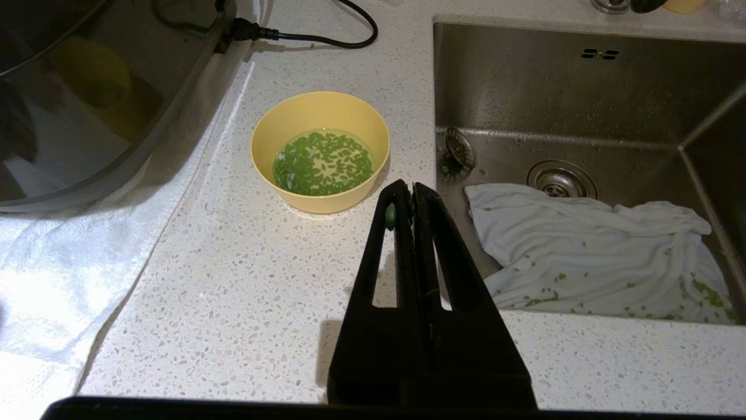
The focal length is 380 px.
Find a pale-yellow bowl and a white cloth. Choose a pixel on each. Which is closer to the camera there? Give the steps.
Pale-yellow bowl: at (320, 151), depth ≈ 33.2 cm
White cloth: at (594, 257), depth ≈ 42.8 cm
Compare the depths: 33.2 < 42.8
Closer: pale-yellow bowl
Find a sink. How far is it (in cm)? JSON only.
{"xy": [583, 105], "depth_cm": 51.1}
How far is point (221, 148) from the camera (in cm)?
34.9
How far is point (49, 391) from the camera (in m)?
0.24
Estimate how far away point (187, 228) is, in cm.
30.8
